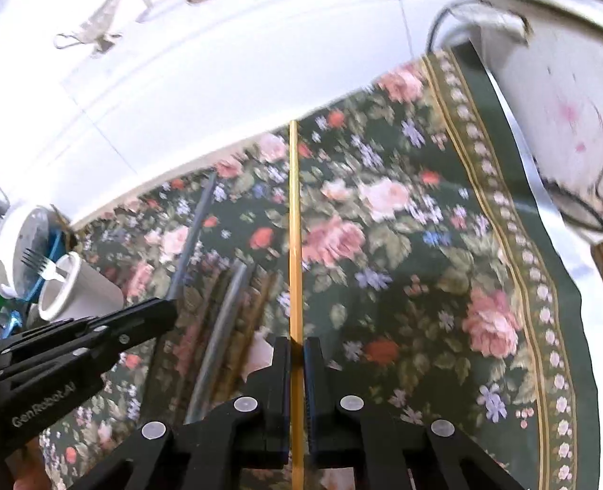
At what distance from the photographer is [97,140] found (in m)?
0.352

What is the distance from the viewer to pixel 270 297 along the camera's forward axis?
0.258 m

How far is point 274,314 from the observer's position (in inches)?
9.69

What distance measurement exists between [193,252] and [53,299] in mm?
205

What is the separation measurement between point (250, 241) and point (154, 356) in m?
0.162

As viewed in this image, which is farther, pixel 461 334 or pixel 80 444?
pixel 80 444

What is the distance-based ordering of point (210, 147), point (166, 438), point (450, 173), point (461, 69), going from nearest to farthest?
point (166, 438) → point (461, 69) → point (450, 173) → point (210, 147)

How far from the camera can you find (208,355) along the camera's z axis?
240mm

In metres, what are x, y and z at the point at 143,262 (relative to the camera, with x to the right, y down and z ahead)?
(-0.215, 0.020, 0.355)

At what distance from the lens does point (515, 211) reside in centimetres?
22.6

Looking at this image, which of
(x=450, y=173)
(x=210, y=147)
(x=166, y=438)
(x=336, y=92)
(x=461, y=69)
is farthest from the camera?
(x=210, y=147)

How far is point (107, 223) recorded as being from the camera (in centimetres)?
46.1

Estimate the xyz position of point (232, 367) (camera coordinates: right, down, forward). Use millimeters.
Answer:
(-59, 104, 229)

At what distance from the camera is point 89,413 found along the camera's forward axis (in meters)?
0.240

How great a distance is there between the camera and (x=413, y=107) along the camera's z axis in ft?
0.825

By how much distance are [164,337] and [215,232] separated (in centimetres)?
13.6

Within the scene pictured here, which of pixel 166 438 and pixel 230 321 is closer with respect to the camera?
pixel 166 438

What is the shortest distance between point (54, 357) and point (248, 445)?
0.282 feet

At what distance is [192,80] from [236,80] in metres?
0.057

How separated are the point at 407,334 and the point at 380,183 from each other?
0.168 metres

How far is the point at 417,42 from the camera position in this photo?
27.3 cm

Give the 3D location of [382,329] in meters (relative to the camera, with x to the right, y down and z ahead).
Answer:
(0.060, 0.061, 0.201)

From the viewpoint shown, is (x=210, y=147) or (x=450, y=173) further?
(x=210, y=147)
